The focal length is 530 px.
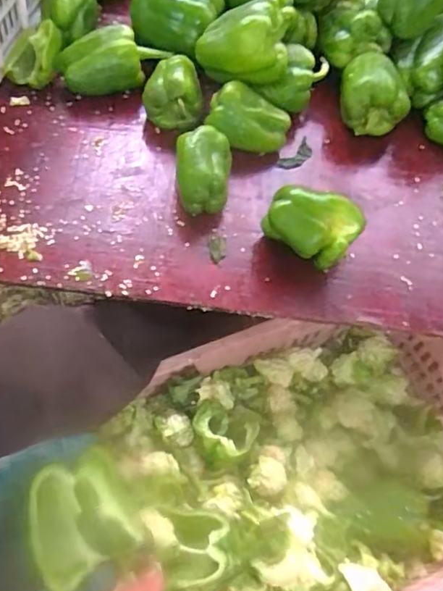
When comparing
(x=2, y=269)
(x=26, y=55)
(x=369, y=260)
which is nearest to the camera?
(x=2, y=269)

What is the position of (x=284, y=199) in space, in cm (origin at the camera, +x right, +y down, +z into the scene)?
(6.4, -10.1, 57.4)

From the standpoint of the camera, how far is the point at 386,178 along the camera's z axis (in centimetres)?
70.3

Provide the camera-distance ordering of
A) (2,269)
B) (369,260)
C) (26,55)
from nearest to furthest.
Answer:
1. (2,269)
2. (369,260)
3. (26,55)

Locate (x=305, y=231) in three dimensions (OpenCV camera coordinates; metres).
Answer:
(0.086, -0.066, 0.565)

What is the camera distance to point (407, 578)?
2.119ft

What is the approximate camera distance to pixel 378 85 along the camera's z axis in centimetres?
66.8

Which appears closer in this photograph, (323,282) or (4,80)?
(323,282)

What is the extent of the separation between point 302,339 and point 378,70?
13.81 inches

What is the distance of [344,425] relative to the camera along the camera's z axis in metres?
0.708

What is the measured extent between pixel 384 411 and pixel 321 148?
0.357 m

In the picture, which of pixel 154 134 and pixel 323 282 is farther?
pixel 154 134

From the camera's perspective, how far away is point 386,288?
2.019 ft

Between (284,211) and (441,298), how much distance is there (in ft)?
0.687

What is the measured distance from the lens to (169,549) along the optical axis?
0.492 meters

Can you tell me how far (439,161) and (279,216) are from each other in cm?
28.6

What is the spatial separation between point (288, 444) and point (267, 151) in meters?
0.363

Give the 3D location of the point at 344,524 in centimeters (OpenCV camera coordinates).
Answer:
(13.6, 25.7, 60.6)

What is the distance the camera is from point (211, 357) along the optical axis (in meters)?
0.649

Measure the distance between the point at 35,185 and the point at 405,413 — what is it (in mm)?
571

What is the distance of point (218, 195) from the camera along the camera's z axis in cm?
59.7

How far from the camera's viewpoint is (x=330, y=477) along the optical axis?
25.28 inches

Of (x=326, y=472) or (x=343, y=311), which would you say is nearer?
(x=343, y=311)
